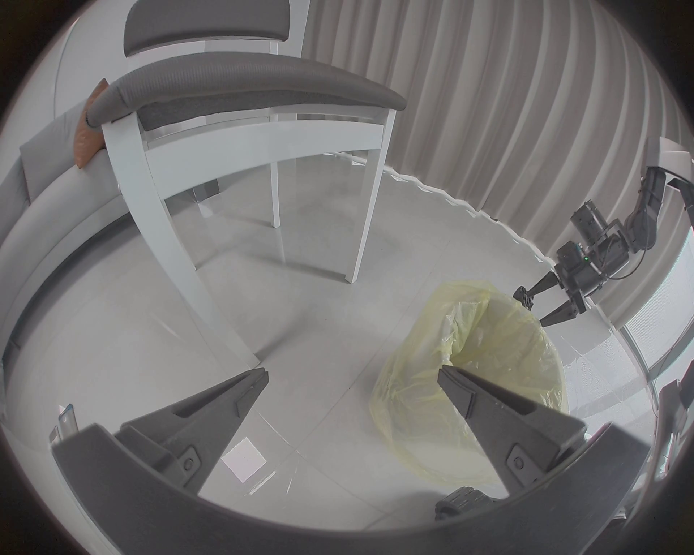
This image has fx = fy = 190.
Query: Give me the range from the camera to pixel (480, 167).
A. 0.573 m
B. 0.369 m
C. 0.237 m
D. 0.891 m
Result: D. 0.891 m
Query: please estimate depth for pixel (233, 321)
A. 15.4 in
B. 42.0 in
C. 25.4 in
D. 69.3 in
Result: A. 15.4 in
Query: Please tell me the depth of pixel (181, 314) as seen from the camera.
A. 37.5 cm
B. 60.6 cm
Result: A. 37.5 cm
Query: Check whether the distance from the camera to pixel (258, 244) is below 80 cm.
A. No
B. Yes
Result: B. Yes
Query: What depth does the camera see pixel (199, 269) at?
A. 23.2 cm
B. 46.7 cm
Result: B. 46.7 cm
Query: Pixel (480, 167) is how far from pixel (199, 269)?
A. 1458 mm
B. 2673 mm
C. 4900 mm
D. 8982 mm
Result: A. 1458 mm
